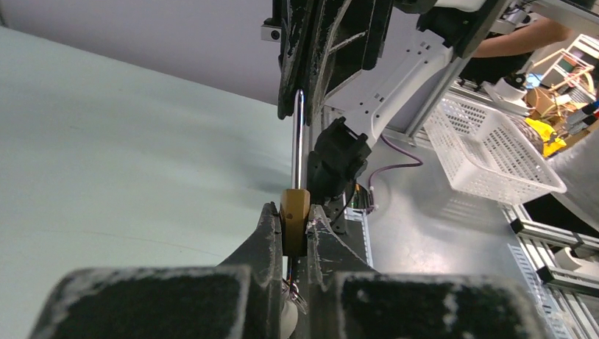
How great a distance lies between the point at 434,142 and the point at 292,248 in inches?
32.98

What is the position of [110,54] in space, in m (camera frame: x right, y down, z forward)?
(-0.454, -0.275, 0.757)

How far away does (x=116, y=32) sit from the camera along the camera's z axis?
2.366 feet

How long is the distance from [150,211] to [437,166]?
0.667 meters

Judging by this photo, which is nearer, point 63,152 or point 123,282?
point 123,282

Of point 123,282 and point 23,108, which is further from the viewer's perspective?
point 23,108

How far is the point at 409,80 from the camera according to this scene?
476mm

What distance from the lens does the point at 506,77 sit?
122.2 cm

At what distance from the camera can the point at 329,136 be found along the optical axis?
0.512m

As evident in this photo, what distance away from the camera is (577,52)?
3.596 metres

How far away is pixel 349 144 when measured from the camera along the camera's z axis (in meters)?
0.497

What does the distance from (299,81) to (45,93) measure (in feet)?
2.109

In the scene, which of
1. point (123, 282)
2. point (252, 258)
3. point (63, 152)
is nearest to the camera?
point (123, 282)

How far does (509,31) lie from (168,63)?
903mm

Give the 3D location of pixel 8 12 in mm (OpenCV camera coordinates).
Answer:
(-644, -347, 704)

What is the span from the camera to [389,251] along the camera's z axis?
55.4 cm

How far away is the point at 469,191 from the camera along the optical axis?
2.402 feet

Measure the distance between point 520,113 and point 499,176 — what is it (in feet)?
2.401

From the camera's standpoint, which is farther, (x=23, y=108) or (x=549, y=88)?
(x=549, y=88)

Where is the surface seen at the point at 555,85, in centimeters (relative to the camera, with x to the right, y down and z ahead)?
(298.2, -97.8, 363.5)

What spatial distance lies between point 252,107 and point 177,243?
1.277ft

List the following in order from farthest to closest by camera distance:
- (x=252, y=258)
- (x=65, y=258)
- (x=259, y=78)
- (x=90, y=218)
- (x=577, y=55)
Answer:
1. (x=577, y=55)
2. (x=259, y=78)
3. (x=90, y=218)
4. (x=65, y=258)
5. (x=252, y=258)

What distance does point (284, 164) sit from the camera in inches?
25.07
